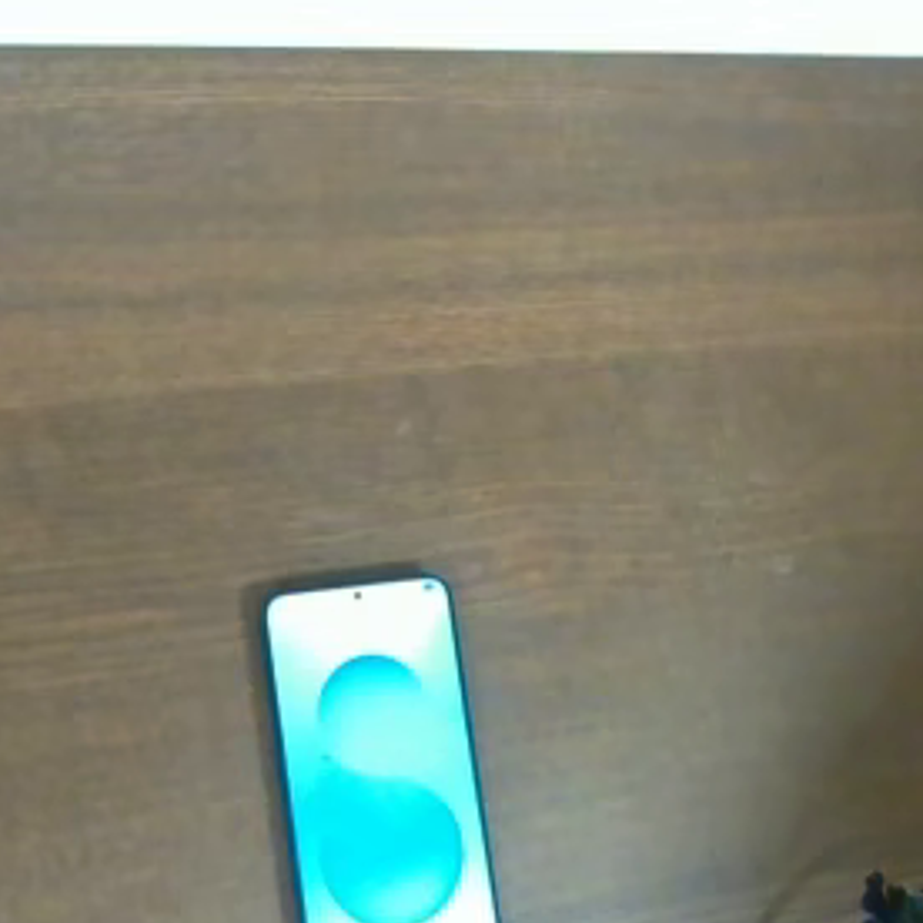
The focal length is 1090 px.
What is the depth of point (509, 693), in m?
0.44
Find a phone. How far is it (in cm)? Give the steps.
Position in the image: (376, 747)
Endpoints: (289, 807), (481, 783)
Size in pixels = √((481 − 289)² + (807 − 783)²) = 193 px
Actual size ≈ 7.5 cm
Distance from the camera = focal length × actual size / size in pixels = 1090 × 7.5 / 193 = 42.4 cm
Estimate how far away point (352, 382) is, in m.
0.45
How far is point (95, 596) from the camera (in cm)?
40.4
